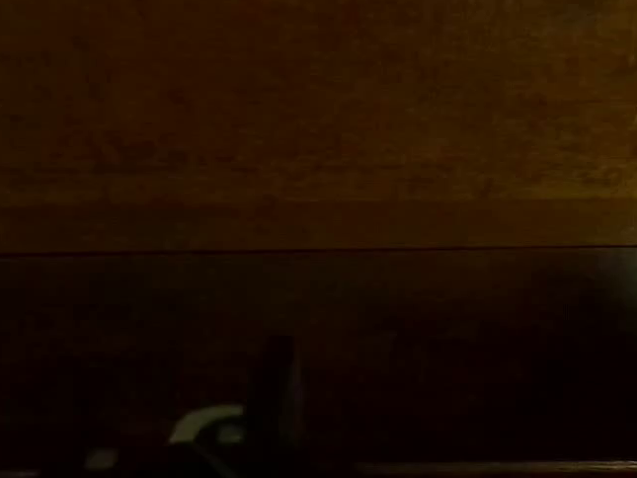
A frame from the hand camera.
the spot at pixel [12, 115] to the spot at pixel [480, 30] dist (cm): 30.5
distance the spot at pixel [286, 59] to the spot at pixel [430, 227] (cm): 15.3
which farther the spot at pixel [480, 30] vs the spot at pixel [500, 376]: spot at pixel [500, 376]
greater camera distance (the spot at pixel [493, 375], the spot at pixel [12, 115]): spot at pixel [493, 375]
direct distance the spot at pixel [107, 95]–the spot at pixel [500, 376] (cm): 36.1
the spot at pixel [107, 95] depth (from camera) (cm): 47.8
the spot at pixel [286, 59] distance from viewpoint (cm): 46.2
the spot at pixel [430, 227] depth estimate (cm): 51.4
